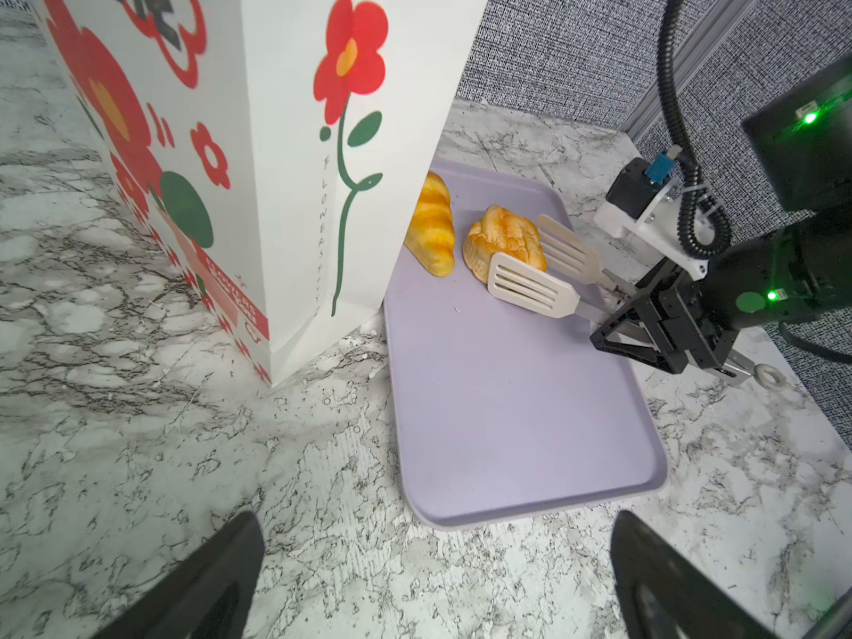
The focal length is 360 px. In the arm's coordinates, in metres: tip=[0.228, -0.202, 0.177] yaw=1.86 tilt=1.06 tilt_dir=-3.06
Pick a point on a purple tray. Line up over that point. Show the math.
Purple tray: pixel (526, 429)
Spot straight below the gripper: (338, 555)
Error right in the picture: about 0.152 m
Error up in the picture: about 0.091 m
Picture right, in the arm's axes = (cos(yaw), sin(yaw)) = (cos(1.86), sin(1.86)) = (-0.285, 0.958)
Picture up, in the arm's axes = (-sin(yaw), cos(yaw)) = (-0.958, -0.285)
Move = error right * picture right + error up * picture up = 0.152 * (-0.285, 0.958) + 0.091 * (-0.958, -0.285) = (-0.130, 0.120) m
Goal = tip + move = (0.228, -0.202) + (-0.130, 0.120) = (0.098, -0.082) m
Distance to move = sqrt((-0.130)^2 + 0.120^2) = 0.177 m
Lined up to begin with (within 0.02 m)? 0.177 >= 0.02, so no
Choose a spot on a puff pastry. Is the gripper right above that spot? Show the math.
Puff pastry: pixel (508, 234)
Spot straight below the gripper: (338, 555)
Error right in the picture: about 0.131 m
Error up in the picture: about 0.267 m
Picture right, in the arm's axes = (cos(yaw), sin(yaw)) = (cos(1.86), sin(1.86)) = (-0.285, 0.958)
Picture up, in the arm's axes = (-sin(yaw), cos(yaw)) = (-0.958, -0.285)
Move = error right * picture right + error up * picture up = 0.131 * (-0.285, 0.958) + 0.267 * (-0.958, -0.285) = (-0.293, 0.049) m
Goal = tip + move = (0.228, -0.202) + (-0.293, 0.049) = (-0.065, -0.153) m
Distance to move = sqrt((-0.293)^2 + 0.049^2) = 0.297 m
Lined up (within 0.02 m)? 0.297 >= 0.02, so no
